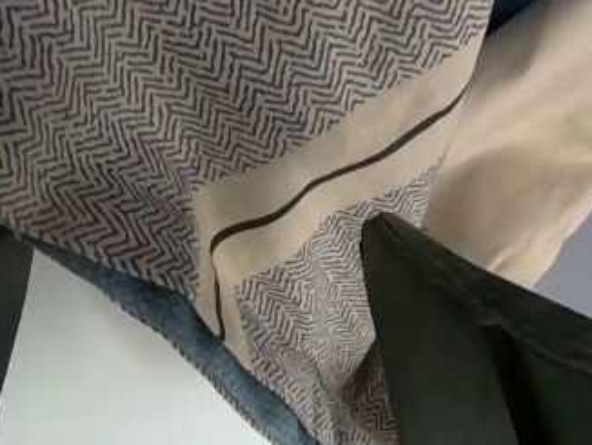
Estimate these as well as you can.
What distance separates the spot at pixel (x=369, y=324) from the camera (millimetres)? A rough figure will do.
Answer:
213 mm
Can you tell how far the spot at pixel (x=482, y=198) is from the camera (millimetres)? A rough figure will do.
Answer:
244 mm
For the spot at pixel (x=371, y=124) and the spot at pixel (x=467, y=369), whose distance to the camera is larger?
Answer:
The spot at pixel (x=371, y=124)
the depth at the spot at pixel (x=49, y=46) (millimetres)? A rough figure will do.
Answer:
112 mm
Checking: how far is the spot at pixel (x=589, y=242) from my camera right now (millimetres)? A rough figure will do.
Answer:
311 mm
What distance separates the spot at pixel (x=589, y=242) from the spot at pixel (x=49, y=46) (millimetres)? A rough figure will do.
Answer:
258 mm
